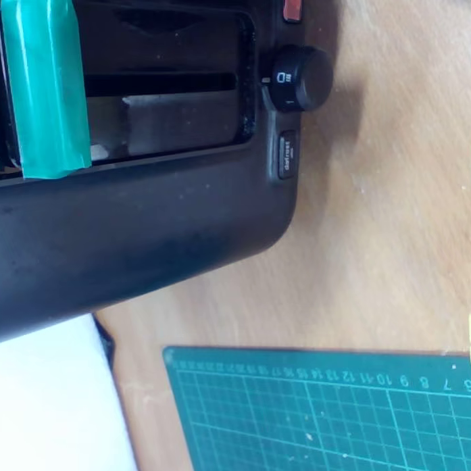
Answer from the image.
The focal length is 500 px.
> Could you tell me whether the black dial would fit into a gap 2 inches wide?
Yes
